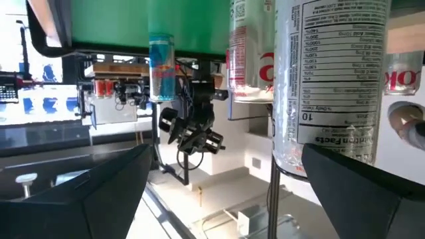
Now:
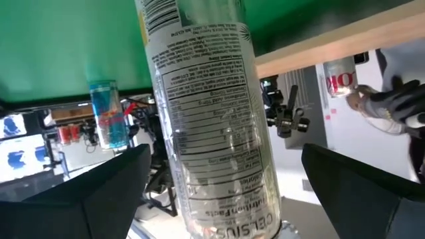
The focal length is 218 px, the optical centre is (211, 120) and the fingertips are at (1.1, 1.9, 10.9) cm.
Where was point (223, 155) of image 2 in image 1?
[349, 86]
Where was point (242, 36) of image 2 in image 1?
out of view
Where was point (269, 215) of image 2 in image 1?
[371, 154]
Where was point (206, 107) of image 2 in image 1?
[345, 39]
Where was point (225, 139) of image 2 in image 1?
[355, 72]
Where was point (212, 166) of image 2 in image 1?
[336, 95]
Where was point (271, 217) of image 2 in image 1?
[371, 156]
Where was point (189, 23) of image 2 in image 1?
out of view
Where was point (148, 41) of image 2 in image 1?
out of view
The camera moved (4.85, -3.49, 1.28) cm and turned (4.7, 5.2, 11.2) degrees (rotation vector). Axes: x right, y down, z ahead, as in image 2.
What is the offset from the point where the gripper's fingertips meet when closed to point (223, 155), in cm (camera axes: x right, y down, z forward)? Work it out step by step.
Match in image 1: (349, 86)
Lens distortion: small
Corrected for the turn = (349, 86) rotated by (-4.7, -5.2, -11.2) degrees = (314, 83)
Parallax in x = 314 - 223 = 91 px
Pixels from centre = 314 - 211 = 103 px
Depth = (focal length * move right - pixels from centre * move ahead) / parallax = (218 * 4.85 - 103 * 1.28) / 91 = (1057.3 - 131.84) / 91 = 925.46 / 91 = 10.2 cm
Right of the camera = (x - centre x) * depth / focal length = (223 - 211) * 10.2 / 218 = 0.6 cm
Down from the camera = (y - centre y) * depth / focal length = (155 - 120) * 10.2 / 218 = 1.6 cm
From the fingertips = (right, down, depth) - fingertips = (0.6, 1.6, 10.2) - (1.1, 1.9, 10.9) = (-0.5, -0.3, -0.7) cm
Would the fingertips close on that exact spot? yes
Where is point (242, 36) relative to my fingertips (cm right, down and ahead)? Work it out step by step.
Match in image 1: out of view, so can't triangulate
Estimated depth ≈ 10.7 cm
Right of the camera = (x - centre x) * depth / focal length = (242 - 211) * 10.7 / 218 = 1.5 cm
Down from the camera = (y - centre y) * depth / focal length = (36 - 120) * 10.7 / 218 = -4.1 cm
From the fingertips = (right, down, depth) - fingertips = (1.5, -4.1, 10.7) - (1.1, 1.9, 10.9) = (0.4, -6.0, -0.2) cm
Would the fingertips close on that exact spot? no
